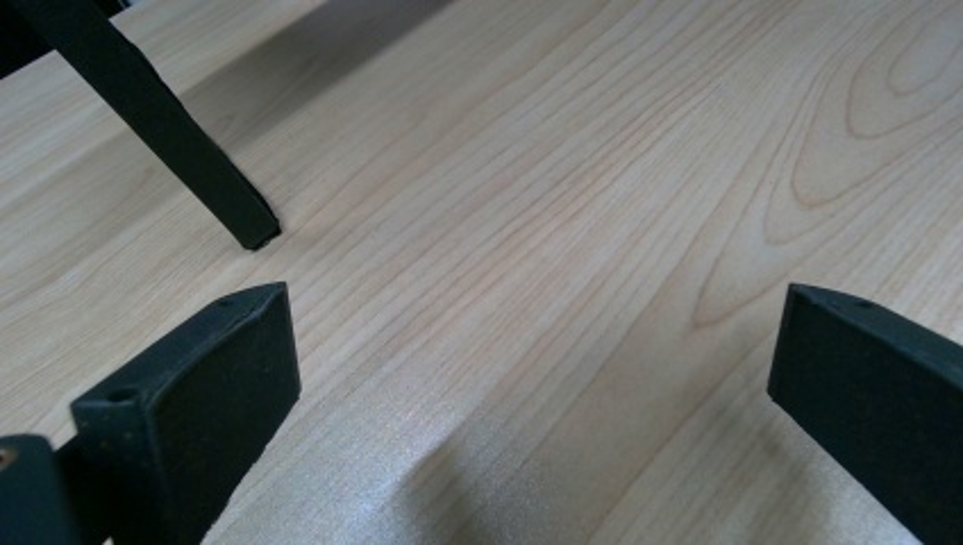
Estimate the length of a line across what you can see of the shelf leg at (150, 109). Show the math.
Real size ≈ 1.7 cm
Opposite edges: (131, 128), (171, 91)
Apparent size = √((171 − 131)² + (128 − 91)²) = 54 px
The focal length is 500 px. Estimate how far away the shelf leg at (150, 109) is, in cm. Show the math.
Depth = focal length × real size / apparent size = 500 × 1.7 / 54 = 15.7 cm
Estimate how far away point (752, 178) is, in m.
0.171
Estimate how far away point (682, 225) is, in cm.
16.6
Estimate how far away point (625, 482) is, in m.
0.126
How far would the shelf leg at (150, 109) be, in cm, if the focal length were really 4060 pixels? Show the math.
Depth = focal length × real size / apparent size = 4060 × 1.7 / 54 = 127.8 cm
